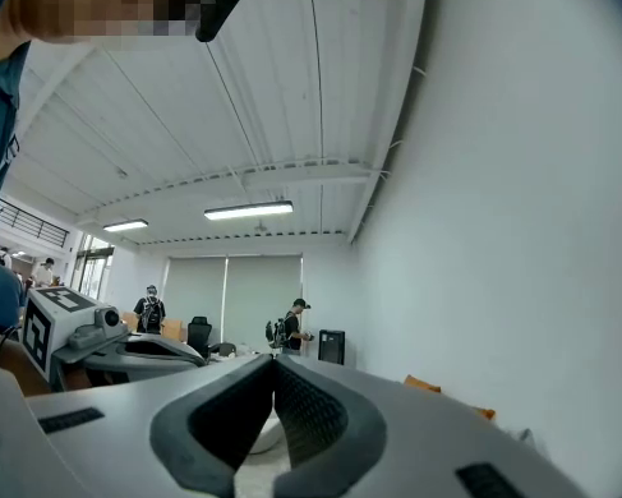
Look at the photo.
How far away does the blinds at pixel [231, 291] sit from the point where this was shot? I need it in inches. Maybe 150.0 inches.
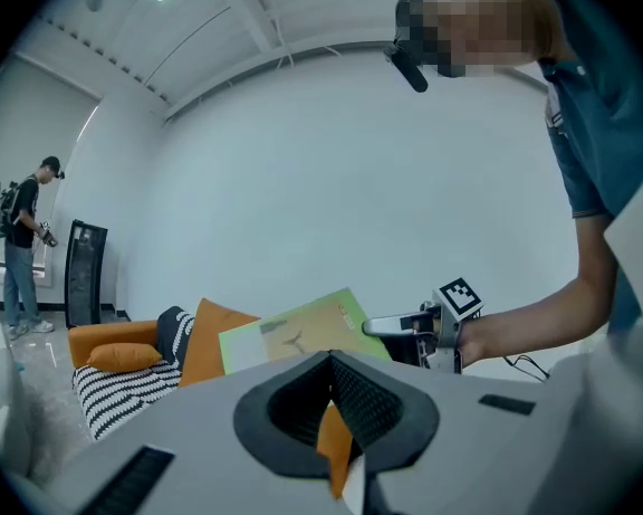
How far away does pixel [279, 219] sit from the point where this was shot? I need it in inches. Maybe 28.9 inches.
